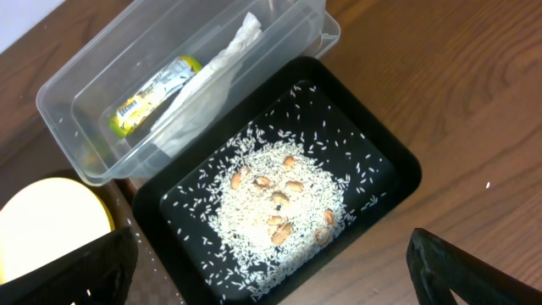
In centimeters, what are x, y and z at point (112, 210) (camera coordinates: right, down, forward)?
(-20.2, 7.6, 35.3)

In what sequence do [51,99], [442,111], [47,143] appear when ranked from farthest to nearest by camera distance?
[47,143], [442,111], [51,99]

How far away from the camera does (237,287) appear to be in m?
0.308

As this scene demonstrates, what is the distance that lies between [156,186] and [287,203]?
0.155 metres

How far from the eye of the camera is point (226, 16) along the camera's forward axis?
36.9 centimetres

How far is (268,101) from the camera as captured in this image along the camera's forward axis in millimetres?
333

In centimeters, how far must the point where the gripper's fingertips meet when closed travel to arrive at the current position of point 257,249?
22.9

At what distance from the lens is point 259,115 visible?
0.340 metres

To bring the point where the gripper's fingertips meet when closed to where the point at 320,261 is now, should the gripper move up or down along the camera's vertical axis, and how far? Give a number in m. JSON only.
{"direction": "down", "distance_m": 0.082}

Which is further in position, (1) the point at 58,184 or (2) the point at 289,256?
(1) the point at 58,184

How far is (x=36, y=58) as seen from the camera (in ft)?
1.402

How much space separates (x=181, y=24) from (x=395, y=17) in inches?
10.41

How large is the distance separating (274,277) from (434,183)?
202 millimetres

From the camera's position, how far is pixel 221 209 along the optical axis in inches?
12.83

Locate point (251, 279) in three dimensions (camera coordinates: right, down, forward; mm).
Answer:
(-19, 143, 307)

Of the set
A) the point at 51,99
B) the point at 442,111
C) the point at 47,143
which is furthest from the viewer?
the point at 47,143

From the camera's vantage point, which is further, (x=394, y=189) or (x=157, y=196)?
(x=157, y=196)

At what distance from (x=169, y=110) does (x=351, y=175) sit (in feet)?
0.730

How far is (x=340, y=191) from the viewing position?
307 millimetres

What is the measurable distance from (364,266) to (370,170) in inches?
4.06

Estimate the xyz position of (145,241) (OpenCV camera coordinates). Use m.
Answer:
(-0.152, 0.111, 0.337)

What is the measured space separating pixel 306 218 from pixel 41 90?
1.006 ft

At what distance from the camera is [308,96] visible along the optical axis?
1.097 feet

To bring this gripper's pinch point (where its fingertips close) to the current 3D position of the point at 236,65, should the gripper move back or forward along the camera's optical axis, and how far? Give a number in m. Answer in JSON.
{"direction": "forward", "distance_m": 0.179}

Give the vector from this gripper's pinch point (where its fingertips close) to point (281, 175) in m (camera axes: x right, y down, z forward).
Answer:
(0.015, -0.006, 0.226)

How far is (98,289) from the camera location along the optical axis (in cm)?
8.0
